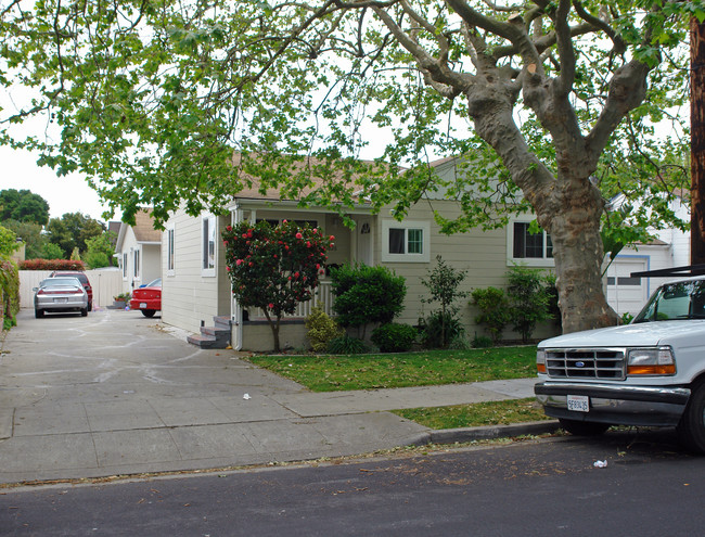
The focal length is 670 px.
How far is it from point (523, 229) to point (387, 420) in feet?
36.3

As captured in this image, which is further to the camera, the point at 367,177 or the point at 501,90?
the point at 367,177

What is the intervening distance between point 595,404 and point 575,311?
7.17ft

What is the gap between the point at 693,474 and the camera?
5992 mm

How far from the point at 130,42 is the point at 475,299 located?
10721 millimetres

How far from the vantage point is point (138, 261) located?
32906 mm

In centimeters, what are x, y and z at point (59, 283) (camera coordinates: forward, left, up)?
(2645, 1155, -60)

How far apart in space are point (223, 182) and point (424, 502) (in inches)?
337

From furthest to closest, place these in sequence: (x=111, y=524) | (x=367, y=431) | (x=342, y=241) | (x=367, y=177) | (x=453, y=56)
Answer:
(x=342, y=241) → (x=367, y=177) → (x=453, y=56) → (x=367, y=431) → (x=111, y=524)

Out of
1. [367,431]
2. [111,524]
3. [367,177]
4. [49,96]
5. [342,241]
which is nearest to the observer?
[111,524]

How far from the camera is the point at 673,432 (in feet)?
26.1

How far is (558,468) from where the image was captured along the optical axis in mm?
6469

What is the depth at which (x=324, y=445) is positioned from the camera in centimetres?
751

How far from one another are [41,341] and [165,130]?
861 centimetres

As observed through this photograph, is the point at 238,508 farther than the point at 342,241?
No

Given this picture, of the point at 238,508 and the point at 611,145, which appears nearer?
the point at 238,508

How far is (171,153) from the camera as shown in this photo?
33.8 ft

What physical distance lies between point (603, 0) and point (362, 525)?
7.49m

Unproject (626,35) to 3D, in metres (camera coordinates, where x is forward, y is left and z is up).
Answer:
(7.09, -2.89, 2.46)

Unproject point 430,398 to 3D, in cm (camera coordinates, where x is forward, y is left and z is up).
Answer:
(992, -114, -192)

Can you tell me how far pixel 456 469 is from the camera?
657cm

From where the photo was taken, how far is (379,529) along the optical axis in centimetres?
475

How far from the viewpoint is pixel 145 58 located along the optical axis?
424 inches
